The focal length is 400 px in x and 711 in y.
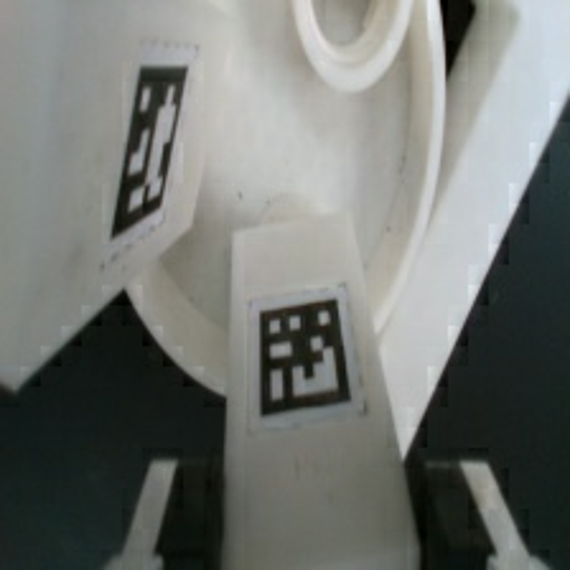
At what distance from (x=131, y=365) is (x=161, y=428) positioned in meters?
0.02

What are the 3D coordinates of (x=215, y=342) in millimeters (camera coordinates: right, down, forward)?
(-26, 12, 143)

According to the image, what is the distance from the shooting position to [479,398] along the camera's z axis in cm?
17.1

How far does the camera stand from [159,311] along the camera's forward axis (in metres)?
0.13

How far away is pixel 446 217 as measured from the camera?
0.12 meters

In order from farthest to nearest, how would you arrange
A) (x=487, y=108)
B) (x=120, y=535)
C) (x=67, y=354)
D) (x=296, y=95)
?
(x=120, y=535)
(x=67, y=354)
(x=296, y=95)
(x=487, y=108)

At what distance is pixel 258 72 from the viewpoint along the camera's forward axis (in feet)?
0.44

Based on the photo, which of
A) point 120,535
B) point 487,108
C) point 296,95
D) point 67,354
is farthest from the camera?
point 120,535

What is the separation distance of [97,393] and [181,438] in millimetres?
37

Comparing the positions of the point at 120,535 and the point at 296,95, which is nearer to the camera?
the point at 296,95

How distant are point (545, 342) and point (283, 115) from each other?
119mm

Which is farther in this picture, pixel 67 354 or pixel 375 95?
pixel 67 354

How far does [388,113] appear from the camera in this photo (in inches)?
5.26

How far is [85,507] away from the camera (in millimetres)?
185

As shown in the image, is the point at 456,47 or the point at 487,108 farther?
the point at 456,47

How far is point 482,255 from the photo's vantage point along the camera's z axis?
0.408 feet

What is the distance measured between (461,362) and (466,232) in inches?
2.14

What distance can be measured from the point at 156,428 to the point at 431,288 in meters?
0.12

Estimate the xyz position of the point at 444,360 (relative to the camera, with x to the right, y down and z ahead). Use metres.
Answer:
(0.051, 0.015, 0.132)

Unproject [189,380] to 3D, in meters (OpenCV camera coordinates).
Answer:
(-0.042, 0.024, 0.170)

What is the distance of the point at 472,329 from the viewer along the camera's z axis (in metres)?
0.16

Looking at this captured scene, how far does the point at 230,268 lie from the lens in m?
0.15

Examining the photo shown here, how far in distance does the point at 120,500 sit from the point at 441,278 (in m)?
0.15
